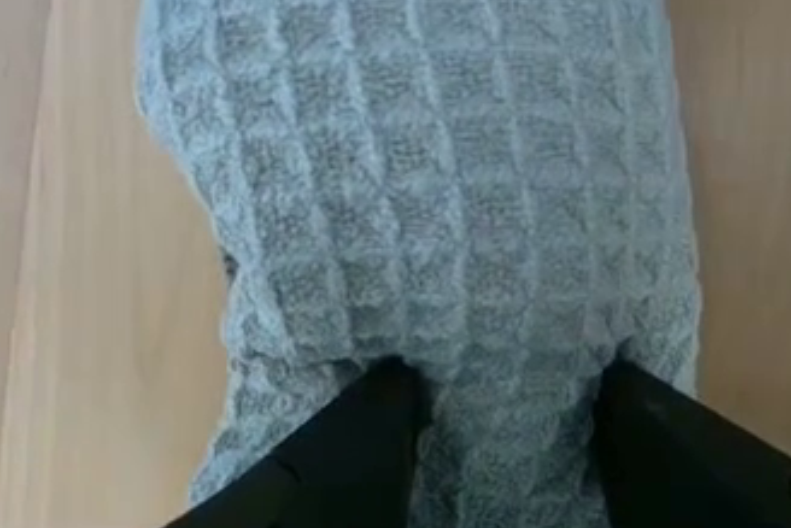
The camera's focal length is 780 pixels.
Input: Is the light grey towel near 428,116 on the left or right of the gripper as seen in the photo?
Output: left
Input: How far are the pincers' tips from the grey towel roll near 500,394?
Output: 0.016 m
